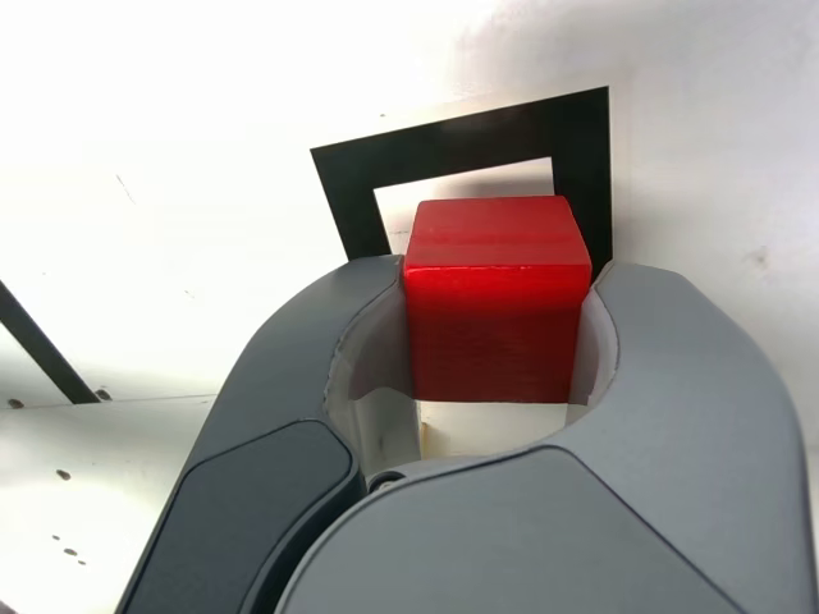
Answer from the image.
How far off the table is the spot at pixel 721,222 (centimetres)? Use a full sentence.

Measured up from the table, the spot at pixel 721,222 is at 0.0 centimetres.

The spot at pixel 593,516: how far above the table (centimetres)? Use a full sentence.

Measured up from the table, the spot at pixel 593,516 is at 13.2 centimetres.

